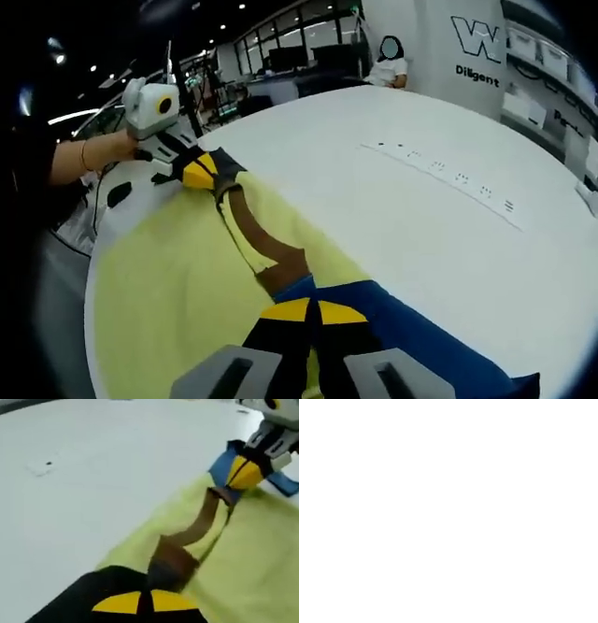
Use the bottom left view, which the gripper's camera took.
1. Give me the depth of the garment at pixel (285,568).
Roughly 17.3 cm.
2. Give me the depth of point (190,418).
Roughly 63.4 cm.
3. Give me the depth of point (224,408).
Roughly 102.3 cm.
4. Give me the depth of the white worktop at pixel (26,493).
Roughly 22.1 cm.
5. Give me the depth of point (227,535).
Roughly 20.3 cm.
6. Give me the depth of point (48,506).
Roughly 21.0 cm.
